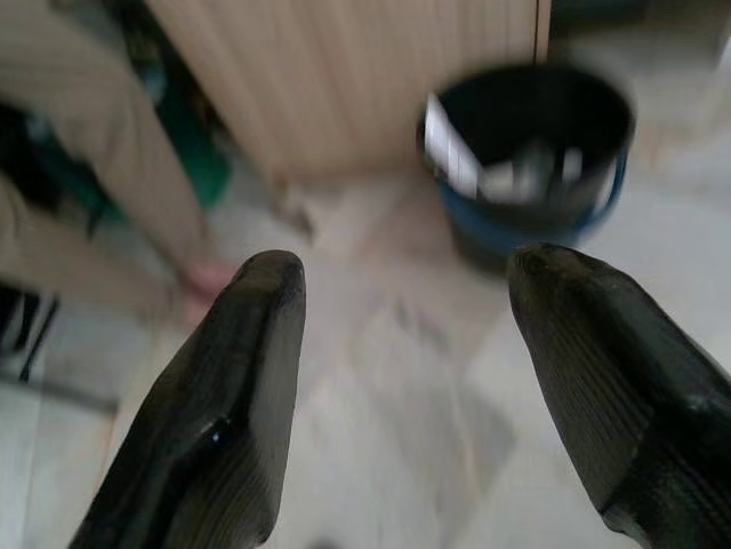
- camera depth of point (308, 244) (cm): 95.7
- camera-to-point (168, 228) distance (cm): 79.6
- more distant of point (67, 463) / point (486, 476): point (67, 463)
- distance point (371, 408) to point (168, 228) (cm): 46.4
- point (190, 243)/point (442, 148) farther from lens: point (190, 243)
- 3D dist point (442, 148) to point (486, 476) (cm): 46.9
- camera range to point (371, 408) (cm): 76.5
